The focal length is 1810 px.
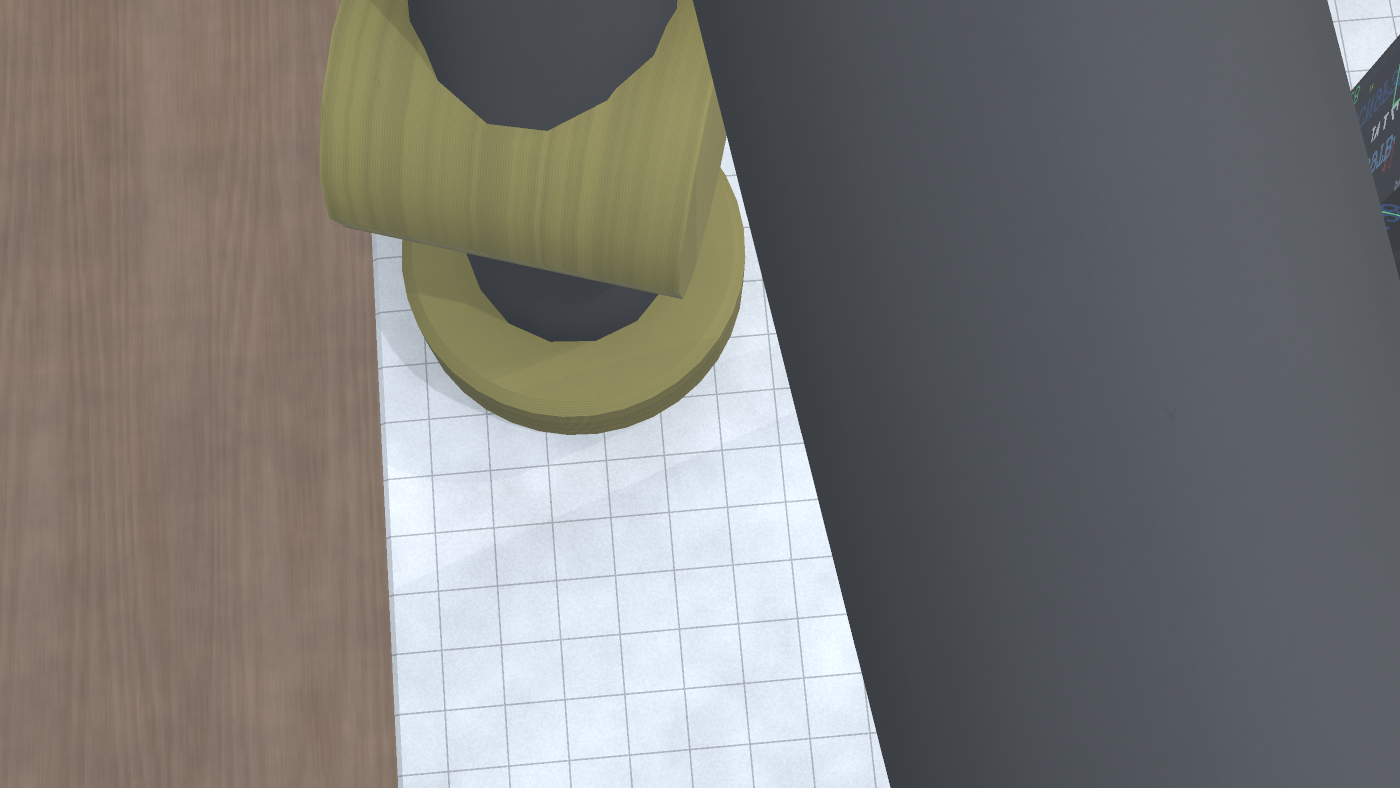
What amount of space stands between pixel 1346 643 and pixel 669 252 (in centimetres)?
30.1

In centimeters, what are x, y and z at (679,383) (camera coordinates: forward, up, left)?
(60.1, 0.3, 0.7)

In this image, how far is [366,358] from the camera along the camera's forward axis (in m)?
1.552

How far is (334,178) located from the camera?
0.463 metres

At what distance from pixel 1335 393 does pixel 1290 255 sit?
0.014 m

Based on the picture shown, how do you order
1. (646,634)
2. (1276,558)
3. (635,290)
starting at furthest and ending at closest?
(646,634) > (635,290) > (1276,558)

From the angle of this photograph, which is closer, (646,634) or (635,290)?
(635,290)

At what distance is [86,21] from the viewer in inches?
64.13

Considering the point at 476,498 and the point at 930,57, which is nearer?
the point at 930,57

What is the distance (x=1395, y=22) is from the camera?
0.662 m

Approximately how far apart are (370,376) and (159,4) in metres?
0.403

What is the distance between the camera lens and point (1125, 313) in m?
0.172

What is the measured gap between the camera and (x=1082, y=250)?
0.566ft

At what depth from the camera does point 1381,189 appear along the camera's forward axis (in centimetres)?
48.3

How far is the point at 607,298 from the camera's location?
1.838 feet

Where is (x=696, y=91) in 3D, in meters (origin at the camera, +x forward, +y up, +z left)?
(0.444, 0.074, 0.001)

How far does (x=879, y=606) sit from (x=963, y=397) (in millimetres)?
28

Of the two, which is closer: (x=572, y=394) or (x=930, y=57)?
(x=930, y=57)

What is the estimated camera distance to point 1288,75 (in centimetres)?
18.0

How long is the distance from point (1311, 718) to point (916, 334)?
0.053 metres

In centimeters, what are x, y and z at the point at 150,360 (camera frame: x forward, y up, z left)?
(155.2, 2.9, 47.1)

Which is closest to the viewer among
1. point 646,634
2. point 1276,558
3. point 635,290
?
point 1276,558

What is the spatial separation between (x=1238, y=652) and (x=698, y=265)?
0.439m
